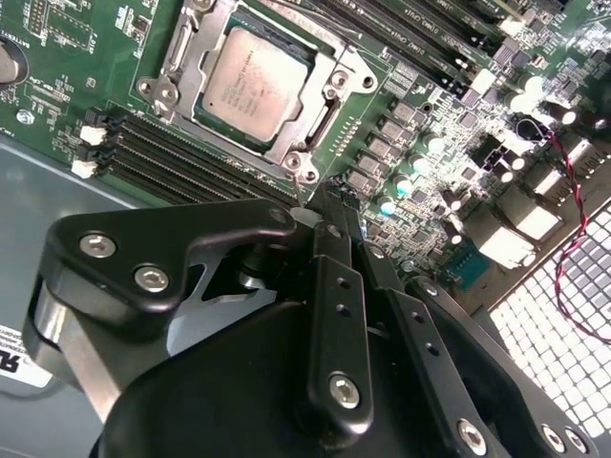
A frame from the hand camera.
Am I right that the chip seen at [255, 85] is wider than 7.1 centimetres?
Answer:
no
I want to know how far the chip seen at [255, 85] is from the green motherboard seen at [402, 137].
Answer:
about 7.8 centimetres
